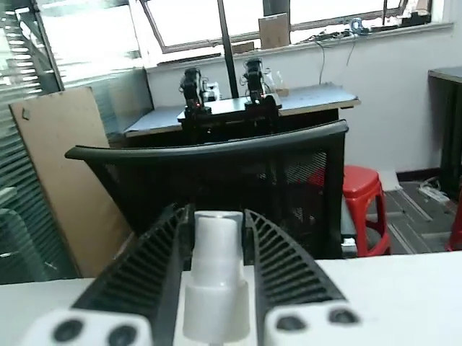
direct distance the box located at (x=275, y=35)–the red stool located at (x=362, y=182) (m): 1.12
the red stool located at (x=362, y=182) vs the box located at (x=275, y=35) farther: box
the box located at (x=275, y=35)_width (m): 0.17
